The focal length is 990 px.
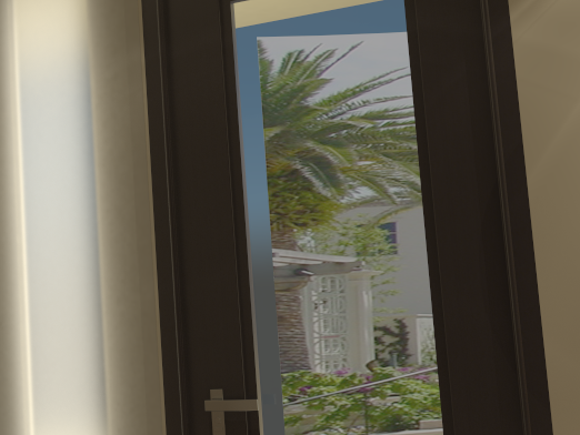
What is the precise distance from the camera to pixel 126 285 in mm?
2744

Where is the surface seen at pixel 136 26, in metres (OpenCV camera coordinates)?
(-0.44, -0.55, 2.77)

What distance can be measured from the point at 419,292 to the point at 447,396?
26 cm

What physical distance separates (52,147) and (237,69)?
1.97 feet

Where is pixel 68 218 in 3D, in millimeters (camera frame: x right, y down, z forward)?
(-643, 2, 2824)

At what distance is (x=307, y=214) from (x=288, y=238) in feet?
0.27

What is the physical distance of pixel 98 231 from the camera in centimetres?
278

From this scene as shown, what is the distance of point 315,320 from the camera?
2616 mm

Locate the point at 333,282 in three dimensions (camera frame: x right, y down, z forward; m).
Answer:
(0.11, 0.17, 2.60)

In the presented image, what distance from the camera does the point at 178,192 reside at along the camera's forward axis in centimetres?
274

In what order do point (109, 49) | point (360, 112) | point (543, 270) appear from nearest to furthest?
point (543, 270) < point (360, 112) < point (109, 49)

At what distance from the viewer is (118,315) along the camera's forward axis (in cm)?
275

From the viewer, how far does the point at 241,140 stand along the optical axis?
271 cm

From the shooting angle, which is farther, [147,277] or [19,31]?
[19,31]

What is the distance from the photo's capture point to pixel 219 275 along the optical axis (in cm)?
269

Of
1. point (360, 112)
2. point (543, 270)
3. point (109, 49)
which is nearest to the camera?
point (543, 270)

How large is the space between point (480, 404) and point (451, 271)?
0.32m

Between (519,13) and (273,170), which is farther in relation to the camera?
(273,170)

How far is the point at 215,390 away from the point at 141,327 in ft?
0.87

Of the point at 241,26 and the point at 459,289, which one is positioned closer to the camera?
the point at 459,289

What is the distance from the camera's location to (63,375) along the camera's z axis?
2.81 m

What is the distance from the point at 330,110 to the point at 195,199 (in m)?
0.45

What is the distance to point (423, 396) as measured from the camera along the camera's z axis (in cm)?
250
